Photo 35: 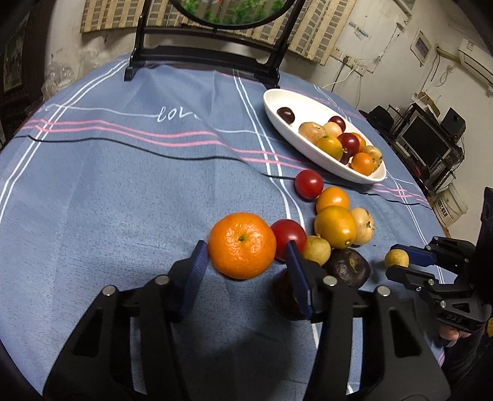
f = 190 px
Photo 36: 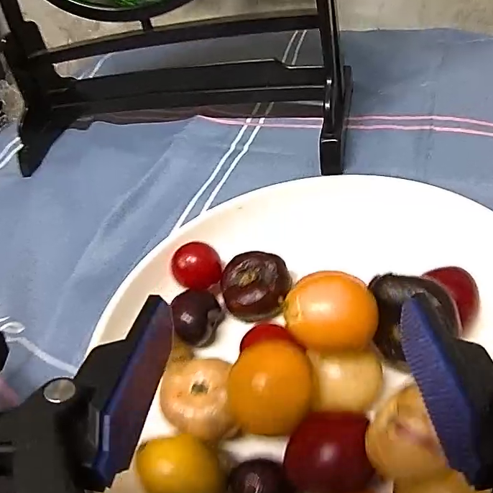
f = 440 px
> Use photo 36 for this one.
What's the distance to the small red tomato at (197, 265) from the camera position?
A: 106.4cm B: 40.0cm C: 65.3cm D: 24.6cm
D
